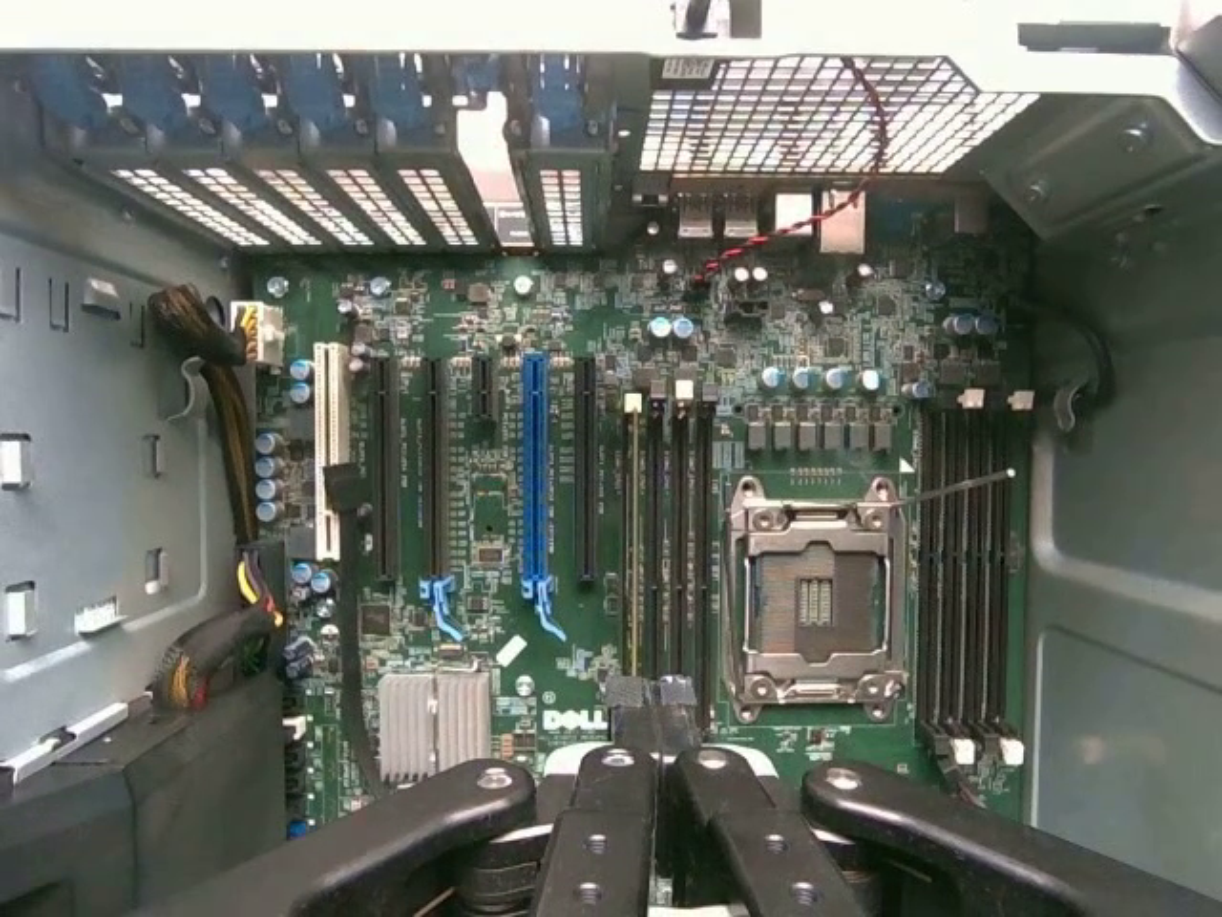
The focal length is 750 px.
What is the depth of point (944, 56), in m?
0.16
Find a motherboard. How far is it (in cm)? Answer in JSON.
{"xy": [652, 467], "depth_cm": 31.0}
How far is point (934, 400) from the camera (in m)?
0.30
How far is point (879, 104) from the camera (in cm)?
20.1
